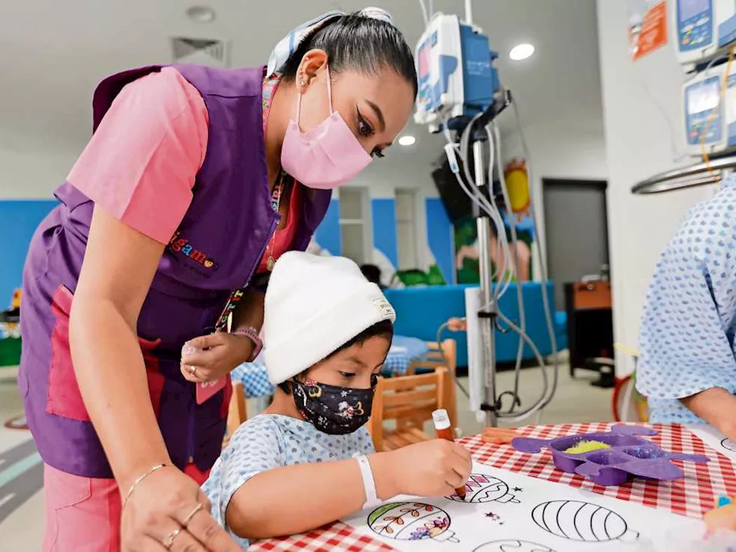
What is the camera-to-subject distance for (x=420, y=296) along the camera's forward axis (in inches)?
203

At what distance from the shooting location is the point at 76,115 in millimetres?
5043

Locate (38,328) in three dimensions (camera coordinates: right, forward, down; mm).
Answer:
(-484, 720, 77)

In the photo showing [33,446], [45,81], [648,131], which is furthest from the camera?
[45,81]

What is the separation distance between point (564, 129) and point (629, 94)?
4.00 meters

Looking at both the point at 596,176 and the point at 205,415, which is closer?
the point at 205,415

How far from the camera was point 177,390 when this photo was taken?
0.82 metres

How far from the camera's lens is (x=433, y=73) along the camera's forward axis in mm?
1621

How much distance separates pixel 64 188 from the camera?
74cm

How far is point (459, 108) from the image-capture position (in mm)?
1615

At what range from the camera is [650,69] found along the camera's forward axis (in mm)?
2577

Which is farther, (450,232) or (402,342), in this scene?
(450,232)

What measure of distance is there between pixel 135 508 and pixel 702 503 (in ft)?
1.96

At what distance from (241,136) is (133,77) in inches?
6.9

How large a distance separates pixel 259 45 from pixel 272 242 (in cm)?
350

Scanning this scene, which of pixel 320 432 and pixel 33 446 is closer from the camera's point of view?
pixel 320 432

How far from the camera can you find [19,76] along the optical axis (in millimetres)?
4100

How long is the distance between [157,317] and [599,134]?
6.99 meters

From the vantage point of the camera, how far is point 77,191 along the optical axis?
728mm

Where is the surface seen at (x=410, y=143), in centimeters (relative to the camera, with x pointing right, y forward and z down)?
(47, 573, -150)

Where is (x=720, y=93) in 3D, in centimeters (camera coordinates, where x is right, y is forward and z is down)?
(89, 131, -46)

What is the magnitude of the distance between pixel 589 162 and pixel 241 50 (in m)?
5.10

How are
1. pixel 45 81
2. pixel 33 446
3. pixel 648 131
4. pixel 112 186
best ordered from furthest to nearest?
1. pixel 45 81
2. pixel 33 446
3. pixel 648 131
4. pixel 112 186
